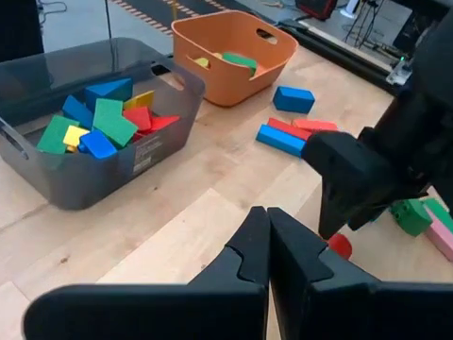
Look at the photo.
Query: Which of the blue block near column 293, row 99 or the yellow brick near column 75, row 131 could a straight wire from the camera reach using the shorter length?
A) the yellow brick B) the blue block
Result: A
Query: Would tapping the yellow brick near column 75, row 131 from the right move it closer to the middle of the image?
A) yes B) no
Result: B
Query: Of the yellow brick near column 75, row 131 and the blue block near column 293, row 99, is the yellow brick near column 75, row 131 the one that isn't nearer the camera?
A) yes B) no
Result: B
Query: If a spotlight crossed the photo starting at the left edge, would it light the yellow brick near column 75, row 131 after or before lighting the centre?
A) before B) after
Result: A
